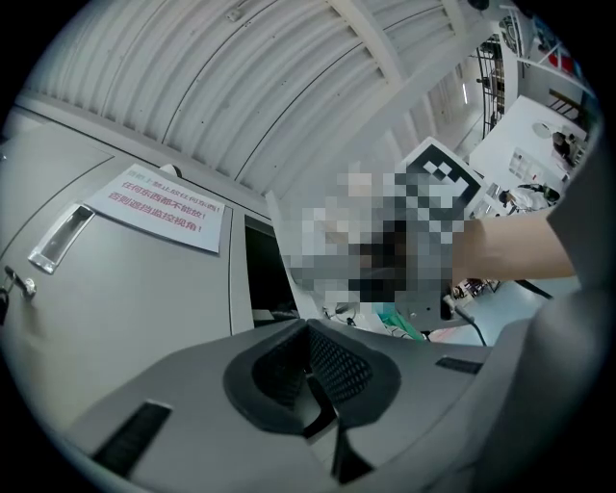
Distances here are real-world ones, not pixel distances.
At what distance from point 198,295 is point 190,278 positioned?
0.076 ft

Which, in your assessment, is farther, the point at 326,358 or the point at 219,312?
the point at 219,312

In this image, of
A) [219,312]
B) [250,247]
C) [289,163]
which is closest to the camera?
[219,312]

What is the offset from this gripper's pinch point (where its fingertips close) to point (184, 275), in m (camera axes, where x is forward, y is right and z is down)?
(0.029, -0.152, -0.014)

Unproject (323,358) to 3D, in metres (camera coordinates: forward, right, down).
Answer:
(0.074, 0.010, 0.070)

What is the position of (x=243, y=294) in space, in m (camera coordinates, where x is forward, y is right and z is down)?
(0.184, -0.088, 0.071)

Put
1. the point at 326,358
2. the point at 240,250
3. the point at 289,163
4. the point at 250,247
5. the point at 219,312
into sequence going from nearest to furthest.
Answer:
the point at 326,358 < the point at 219,312 < the point at 240,250 < the point at 250,247 < the point at 289,163

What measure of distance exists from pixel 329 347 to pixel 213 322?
132 mm

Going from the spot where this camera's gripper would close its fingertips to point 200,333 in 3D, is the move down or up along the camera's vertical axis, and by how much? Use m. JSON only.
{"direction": "down", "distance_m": 0.038}

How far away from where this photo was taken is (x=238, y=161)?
3.590 ft

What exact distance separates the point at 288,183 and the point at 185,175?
2.999 ft

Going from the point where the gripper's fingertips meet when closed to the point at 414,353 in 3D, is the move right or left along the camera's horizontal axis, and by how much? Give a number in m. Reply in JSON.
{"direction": "right", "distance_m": 0.036}

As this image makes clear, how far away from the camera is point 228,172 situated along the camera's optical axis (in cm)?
113.1

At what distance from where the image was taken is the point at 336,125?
3.692 feet

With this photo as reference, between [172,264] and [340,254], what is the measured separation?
7.52 inches

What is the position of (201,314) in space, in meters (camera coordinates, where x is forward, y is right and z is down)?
(0.127, -0.113, 0.077)

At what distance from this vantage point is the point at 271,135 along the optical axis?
3.390 feet

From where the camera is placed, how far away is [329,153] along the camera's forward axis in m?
1.137

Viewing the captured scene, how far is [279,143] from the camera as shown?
1.112m

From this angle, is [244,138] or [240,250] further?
[244,138]

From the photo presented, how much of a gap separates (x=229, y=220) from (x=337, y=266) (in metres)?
0.239

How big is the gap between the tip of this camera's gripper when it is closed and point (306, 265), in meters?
0.051

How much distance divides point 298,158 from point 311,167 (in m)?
0.147

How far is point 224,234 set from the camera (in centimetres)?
23.6

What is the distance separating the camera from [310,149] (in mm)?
1225

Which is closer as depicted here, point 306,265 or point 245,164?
point 306,265

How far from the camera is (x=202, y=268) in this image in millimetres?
165
